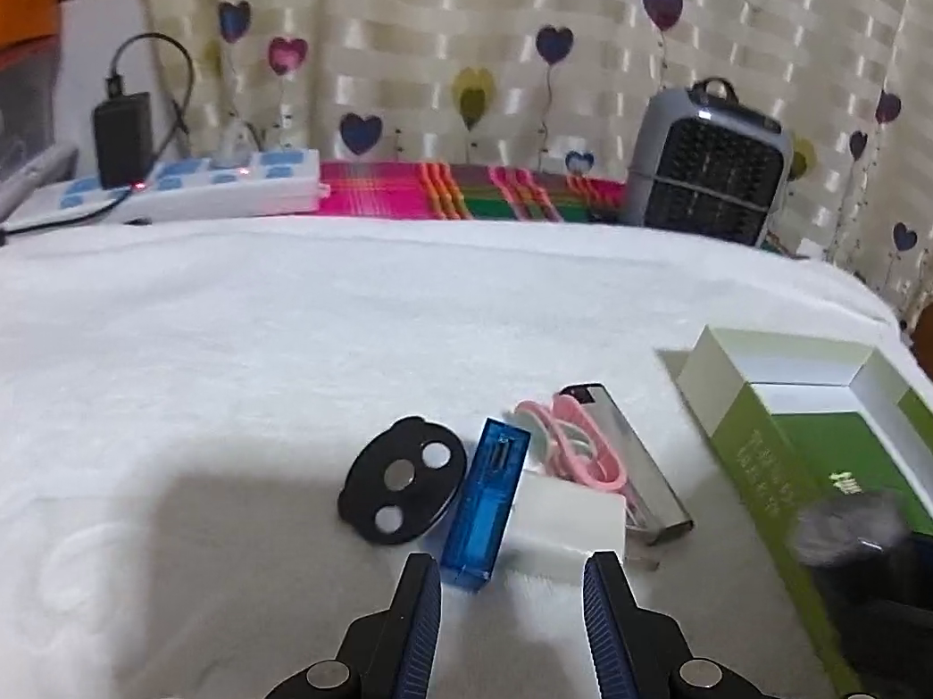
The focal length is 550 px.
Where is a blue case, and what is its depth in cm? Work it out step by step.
Position in the image: (476, 531)
Edge pixels: (459, 586), (510, 425)
Size in the image = √((510 − 459)² + (586 − 425)²) = 169 px
Actual size ≈ 5.4 cm
Distance from the camera = focal length × actual size ÷ size in the image = 550 × 5.4 ÷ 169 = 17.6 cm
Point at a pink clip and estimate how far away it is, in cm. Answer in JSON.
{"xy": [580, 454], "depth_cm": 19.9}
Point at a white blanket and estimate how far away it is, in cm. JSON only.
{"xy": [74, 511], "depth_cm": 14.8}
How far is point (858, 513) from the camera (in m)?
0.103
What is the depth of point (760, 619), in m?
0.178
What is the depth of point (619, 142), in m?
0.601
